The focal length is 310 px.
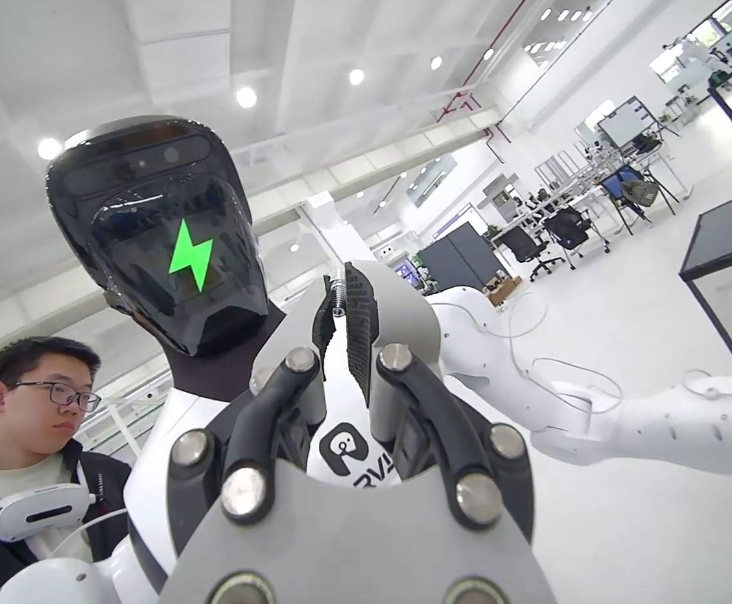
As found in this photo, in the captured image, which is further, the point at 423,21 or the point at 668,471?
the point at 423,21

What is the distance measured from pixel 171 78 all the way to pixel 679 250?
5.186 meters

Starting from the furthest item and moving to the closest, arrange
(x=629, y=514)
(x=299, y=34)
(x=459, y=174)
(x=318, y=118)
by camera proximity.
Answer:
1. (x=459, y=174)
2. (x=318, y=118)
3. (x=299, y=34)
4. (x=629, y=514)

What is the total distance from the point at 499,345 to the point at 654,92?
6.204m

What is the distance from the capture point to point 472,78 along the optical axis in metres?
5.949

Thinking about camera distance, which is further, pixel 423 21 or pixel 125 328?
pixel 125 328

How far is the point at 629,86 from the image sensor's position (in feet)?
13.841

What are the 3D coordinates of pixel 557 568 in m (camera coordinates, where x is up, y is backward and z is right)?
(-0.987, -1.121, 0.706)

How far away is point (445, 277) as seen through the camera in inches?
158.66

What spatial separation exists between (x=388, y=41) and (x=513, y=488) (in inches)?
222.78

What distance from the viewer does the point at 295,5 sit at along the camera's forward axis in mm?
3152

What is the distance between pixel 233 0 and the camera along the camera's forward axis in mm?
2848

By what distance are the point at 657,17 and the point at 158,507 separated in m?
6.783

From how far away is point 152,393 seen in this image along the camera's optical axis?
5.331 meters

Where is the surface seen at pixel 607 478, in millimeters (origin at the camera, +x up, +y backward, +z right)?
(-753, -1285, 1020)

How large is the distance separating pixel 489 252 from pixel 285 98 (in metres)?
3.482

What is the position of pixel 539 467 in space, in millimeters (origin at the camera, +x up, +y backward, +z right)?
(-853, -1593, 878)

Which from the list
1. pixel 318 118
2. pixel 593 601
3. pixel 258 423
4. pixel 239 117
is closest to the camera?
pixel 258 423

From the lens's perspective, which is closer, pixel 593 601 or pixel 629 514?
pixel 593 601

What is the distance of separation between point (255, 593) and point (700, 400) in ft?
1.582

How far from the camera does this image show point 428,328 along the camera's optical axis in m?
0.100

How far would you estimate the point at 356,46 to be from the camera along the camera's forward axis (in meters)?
4.017

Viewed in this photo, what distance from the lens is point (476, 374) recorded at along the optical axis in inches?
15.94
